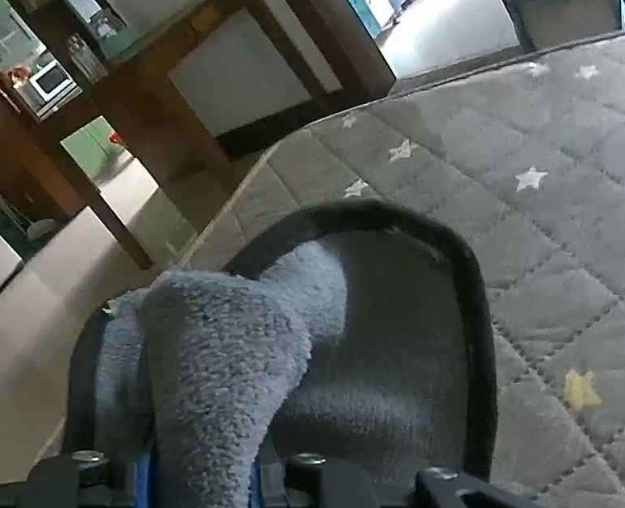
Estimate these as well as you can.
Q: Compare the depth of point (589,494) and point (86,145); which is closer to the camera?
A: Point (589,494).
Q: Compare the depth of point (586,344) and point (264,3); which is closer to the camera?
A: Point (586,344).
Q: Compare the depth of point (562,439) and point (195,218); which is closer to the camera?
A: Point (562,439).
